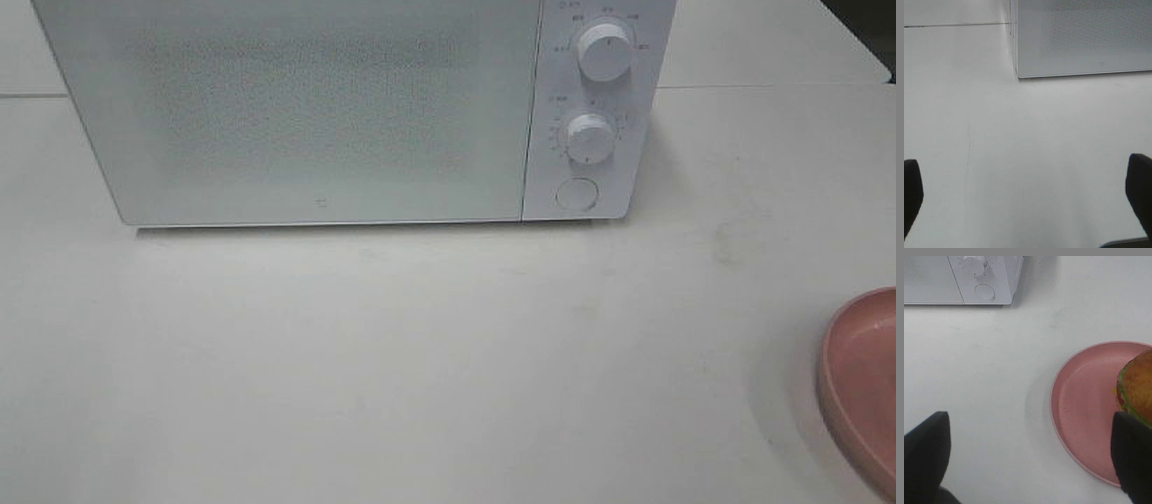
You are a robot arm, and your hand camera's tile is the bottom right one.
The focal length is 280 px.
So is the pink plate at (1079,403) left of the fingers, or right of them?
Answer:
right
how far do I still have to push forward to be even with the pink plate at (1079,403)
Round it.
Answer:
24 cm
